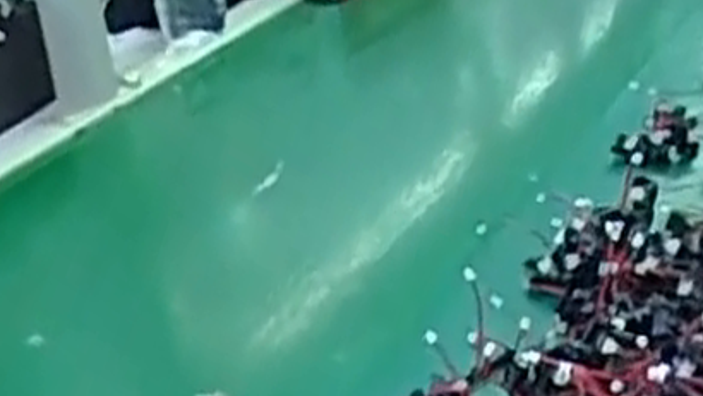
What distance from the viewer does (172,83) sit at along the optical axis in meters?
1.208

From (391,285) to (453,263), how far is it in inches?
1.41

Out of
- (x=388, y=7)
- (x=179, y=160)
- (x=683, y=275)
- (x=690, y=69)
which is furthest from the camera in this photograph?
(x=388, y=7)

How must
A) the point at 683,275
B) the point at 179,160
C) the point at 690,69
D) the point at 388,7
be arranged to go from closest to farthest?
the point at 683,275 < the point at 690,69 < the point at 179,160 < the point at 388,7

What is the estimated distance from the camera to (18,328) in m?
1.081

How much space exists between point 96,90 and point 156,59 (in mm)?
184

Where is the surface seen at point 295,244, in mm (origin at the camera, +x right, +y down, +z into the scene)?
(-53, 44, 1244)

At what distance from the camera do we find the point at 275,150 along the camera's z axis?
1227 millimetres

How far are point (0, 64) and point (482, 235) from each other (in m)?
0.493

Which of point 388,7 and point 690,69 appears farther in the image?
point 388,7

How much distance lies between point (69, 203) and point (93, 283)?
0.255 feet

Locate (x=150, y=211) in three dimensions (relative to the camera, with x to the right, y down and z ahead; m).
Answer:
(-0.181, 0.012, 1.172)

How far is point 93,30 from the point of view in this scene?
1.097 meters

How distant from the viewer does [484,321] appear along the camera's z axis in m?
0.667

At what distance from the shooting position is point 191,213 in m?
1.195

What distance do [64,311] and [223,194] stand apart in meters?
0.193

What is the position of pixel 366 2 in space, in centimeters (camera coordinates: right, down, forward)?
(1.5, -21.3, 143.7)

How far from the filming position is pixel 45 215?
108.6 centimetres

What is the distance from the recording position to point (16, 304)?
3.541 ft

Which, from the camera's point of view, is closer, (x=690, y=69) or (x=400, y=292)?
(x=400, y=292)

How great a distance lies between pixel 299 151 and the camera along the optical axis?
4.088ft

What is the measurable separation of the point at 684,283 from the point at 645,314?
36mm
